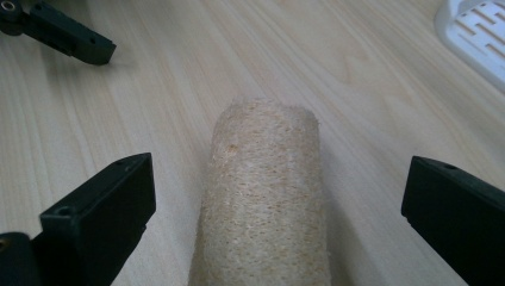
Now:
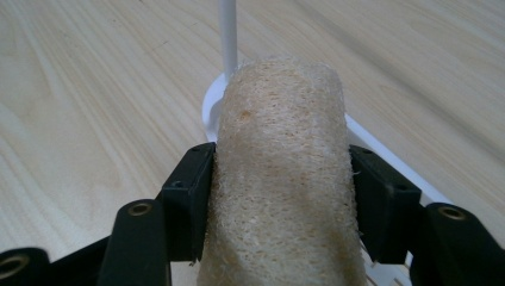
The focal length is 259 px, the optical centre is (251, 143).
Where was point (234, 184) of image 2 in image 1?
moved
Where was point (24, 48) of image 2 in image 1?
out of view
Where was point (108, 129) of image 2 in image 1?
[350, 20]
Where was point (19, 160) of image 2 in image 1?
[283, 31]
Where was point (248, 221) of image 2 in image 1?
moved
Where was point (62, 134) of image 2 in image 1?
[313, 18]
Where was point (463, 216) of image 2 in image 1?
on the gripper
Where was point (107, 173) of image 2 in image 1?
[356, 49]
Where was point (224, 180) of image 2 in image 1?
moved
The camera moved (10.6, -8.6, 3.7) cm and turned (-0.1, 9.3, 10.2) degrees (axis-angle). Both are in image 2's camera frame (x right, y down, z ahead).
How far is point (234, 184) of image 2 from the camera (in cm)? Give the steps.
Match in image 1: it moved, so can't triangulate
Estimated depth ≈ 7.6 cm
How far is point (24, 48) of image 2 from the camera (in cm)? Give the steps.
Match in image 1: out of view, so can't triangulate
Estimated depth ≈ 17.1 cm
